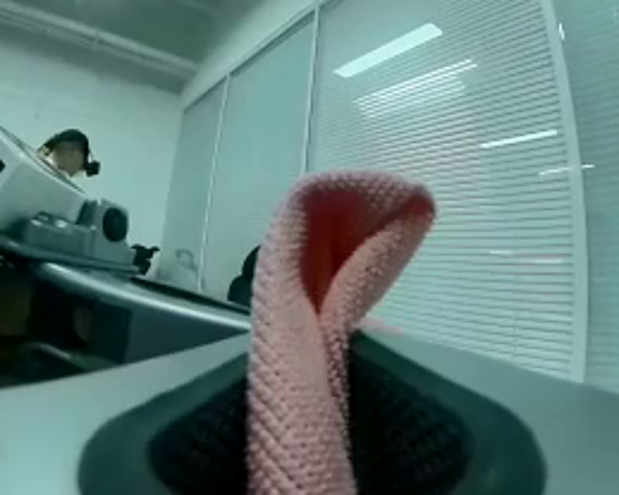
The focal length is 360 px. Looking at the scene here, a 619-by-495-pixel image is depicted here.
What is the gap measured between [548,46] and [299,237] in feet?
3.232

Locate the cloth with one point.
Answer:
[295, 479]

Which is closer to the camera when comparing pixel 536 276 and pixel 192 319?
pixel 192 319

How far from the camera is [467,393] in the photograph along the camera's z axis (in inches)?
2.79

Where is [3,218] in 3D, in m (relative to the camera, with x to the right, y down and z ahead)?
(-0.124, -0.004, 0.124)

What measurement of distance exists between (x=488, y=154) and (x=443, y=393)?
952mm

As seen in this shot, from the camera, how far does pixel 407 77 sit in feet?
3.491

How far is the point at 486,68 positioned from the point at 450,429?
1.043 meters

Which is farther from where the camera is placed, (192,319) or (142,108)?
(142,108)

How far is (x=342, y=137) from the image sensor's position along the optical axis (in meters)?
1.316

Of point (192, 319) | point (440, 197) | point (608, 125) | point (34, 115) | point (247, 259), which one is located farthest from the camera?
point (34, 115)

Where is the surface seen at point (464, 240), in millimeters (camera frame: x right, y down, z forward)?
(418, -6, 944)

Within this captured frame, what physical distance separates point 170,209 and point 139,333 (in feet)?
9.916

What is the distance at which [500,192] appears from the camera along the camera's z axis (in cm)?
85.3

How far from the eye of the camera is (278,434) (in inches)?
3.34

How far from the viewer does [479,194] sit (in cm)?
90.1

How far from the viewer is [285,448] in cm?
8.5

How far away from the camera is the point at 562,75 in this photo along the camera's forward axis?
692 millimetres
